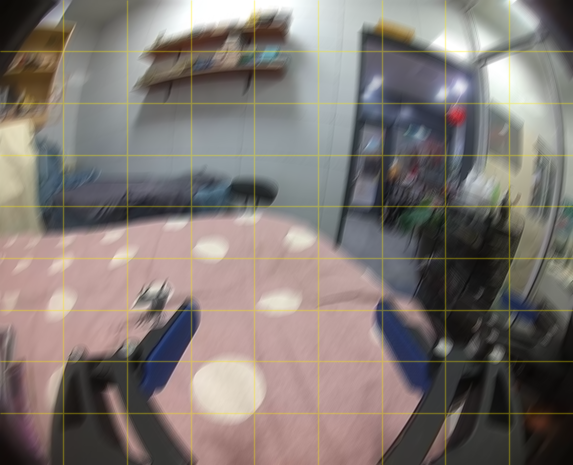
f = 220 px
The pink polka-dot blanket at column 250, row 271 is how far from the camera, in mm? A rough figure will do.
416 mm
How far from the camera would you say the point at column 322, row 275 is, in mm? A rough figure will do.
385 mm
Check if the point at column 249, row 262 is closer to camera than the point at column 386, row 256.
yes
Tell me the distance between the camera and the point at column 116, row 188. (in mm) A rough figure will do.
1068 mm
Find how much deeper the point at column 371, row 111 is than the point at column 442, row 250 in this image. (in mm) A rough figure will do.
2526 mm
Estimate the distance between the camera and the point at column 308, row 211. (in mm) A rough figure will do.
1482 mm
